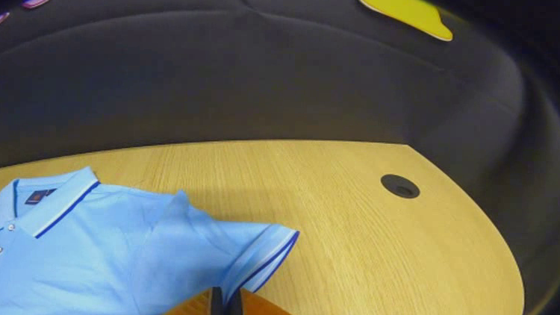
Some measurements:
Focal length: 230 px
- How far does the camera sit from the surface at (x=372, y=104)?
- Approximately 359 millimeters.
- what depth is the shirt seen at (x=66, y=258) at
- Approximately 107 millimeters.
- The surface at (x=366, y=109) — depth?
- Approximately 367 millimeters.
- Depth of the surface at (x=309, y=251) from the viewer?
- Approximately 173 millimeters.
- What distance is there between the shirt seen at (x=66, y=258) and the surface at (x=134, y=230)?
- Approximately 77 millimeters.
